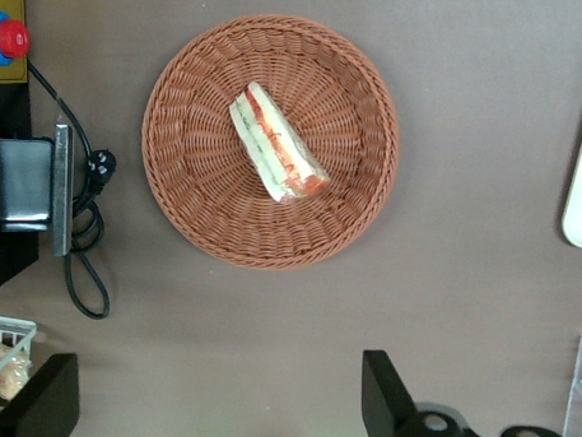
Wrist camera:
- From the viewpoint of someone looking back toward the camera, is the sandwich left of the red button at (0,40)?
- yes
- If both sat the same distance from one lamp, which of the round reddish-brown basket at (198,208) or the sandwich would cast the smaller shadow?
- the sandwich
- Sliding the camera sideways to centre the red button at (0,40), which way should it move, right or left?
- left
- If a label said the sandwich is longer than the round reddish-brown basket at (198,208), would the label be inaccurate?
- yes
